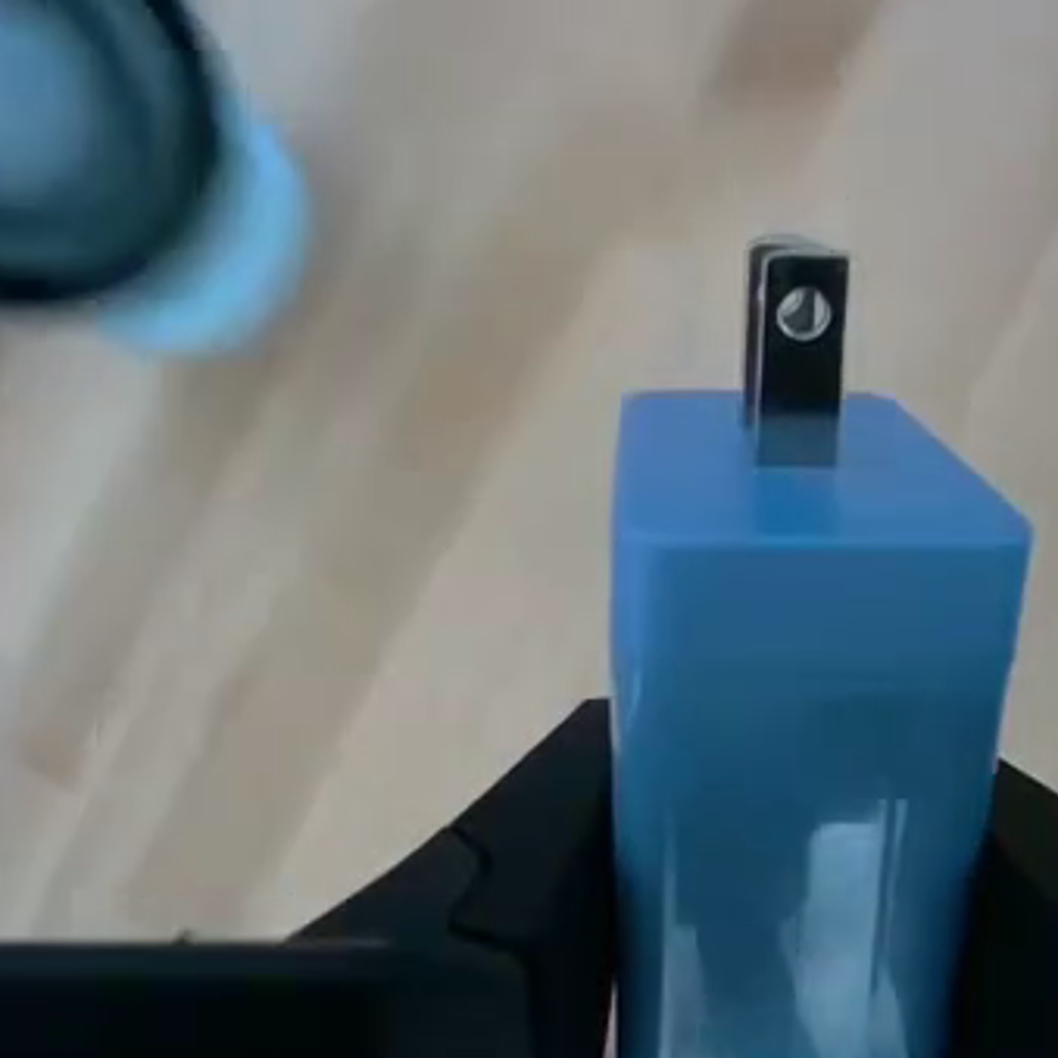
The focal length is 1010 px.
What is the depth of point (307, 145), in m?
0.392
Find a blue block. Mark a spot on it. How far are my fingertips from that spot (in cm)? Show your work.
Where the fingertips would meet: at (749, 749), depth ≈ 11.0 cm
Blue block: at (816, 582), depth ≈ 6.5 cm
Forward = object depth - fingertip depth = 6.5 - 11.0 = -4.5 cm
Right of the fingertips ≈ 0.0 cm
Down from the fingertips ≈ -1.8 cm
Straight-line distance = √(forward² + right² + down²) = √((-4.5)² + 0.0² + (-1.8)²) = 4.8 cm
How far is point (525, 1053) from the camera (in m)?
0.059
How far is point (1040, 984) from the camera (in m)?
0.066
